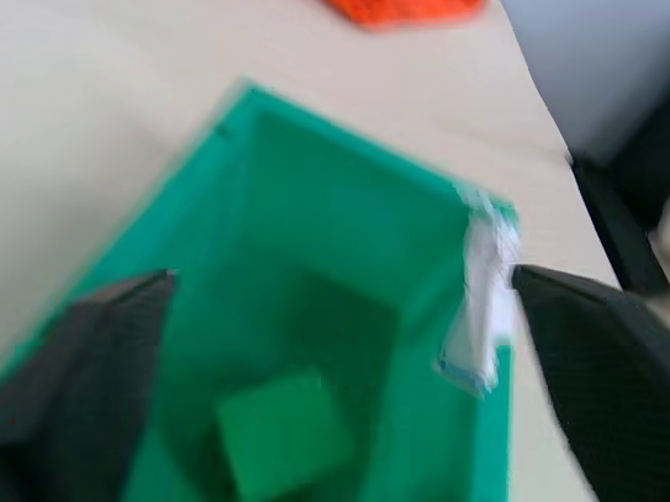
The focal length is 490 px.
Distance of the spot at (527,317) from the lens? 9.8 cm
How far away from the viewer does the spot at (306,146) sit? 18.9 cm
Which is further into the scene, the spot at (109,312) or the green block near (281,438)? The green block near (281,438)
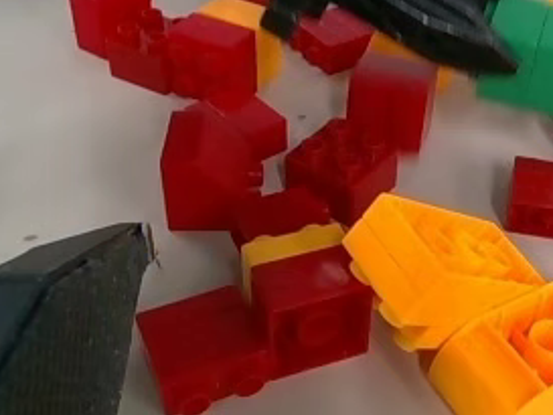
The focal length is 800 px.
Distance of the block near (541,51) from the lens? 27.8 cm
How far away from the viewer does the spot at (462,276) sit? 20.7 cm
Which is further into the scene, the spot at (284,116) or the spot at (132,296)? The spot at (284,116)
